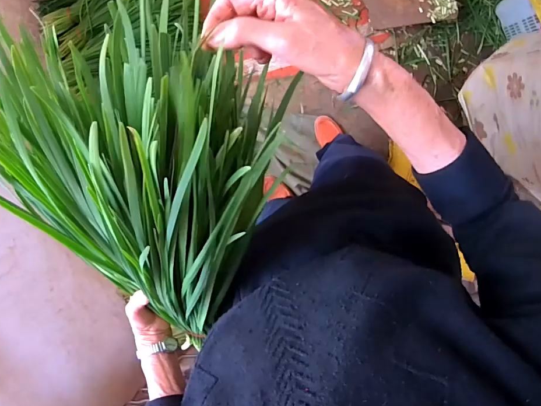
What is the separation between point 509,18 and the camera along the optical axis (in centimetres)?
99.2

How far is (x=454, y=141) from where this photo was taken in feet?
0.855

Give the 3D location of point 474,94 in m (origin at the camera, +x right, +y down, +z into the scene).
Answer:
(0.554, -0.277, 0.809)

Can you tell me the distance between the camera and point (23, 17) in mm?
924

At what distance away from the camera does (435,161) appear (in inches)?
10.97

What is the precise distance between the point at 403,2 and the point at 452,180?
980 mm

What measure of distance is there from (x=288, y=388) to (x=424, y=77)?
4.149ft

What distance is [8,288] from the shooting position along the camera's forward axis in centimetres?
71.7

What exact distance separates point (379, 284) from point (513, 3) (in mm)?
1338

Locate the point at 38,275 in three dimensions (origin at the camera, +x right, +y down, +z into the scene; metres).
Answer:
(-0.649, 0.212, 0.843)

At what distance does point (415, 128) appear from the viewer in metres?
0.260

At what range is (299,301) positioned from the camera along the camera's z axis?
0.271 meters

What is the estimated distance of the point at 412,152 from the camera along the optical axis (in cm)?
28.9

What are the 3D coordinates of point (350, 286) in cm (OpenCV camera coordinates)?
(5.9, 5.9, 24.9)

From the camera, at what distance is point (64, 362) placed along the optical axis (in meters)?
0.830
